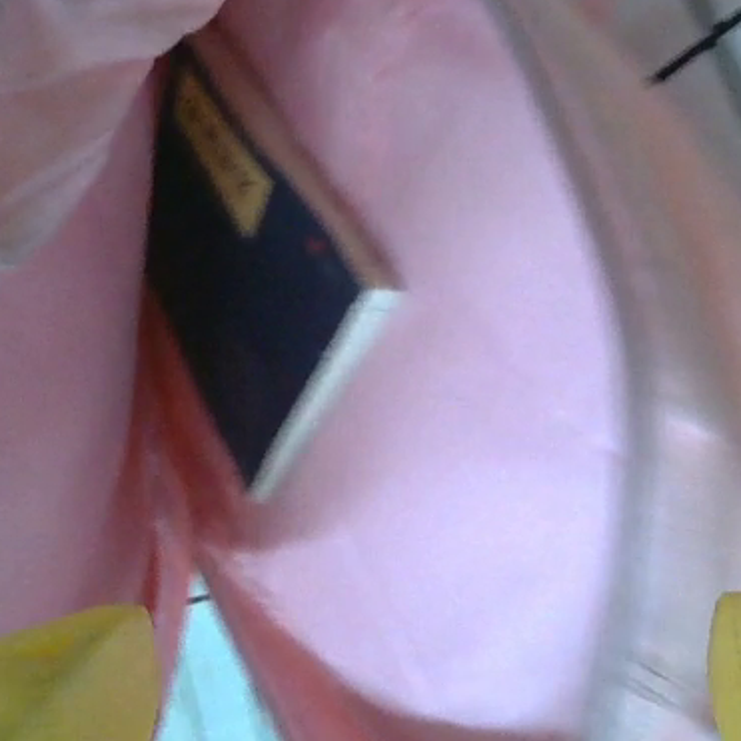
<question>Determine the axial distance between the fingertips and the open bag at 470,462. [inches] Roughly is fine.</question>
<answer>6</answer>
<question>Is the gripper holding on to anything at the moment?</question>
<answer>No, nothing appears to be held</answer>
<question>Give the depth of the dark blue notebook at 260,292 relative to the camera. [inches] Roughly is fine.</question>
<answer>12</answer>
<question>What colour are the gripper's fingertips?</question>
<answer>Yellow</answer>
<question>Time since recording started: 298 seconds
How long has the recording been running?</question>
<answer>The recording has been running for 298 seconds.</answer>
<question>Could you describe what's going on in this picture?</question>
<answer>The camera looks down into what seems to be an open pink bag with a dark, book-like item resting inside it. The item has a tan label on its cover and pale page edges. Parts of a gripper show at the bottom corners, and the image is rather blurry.</answer>
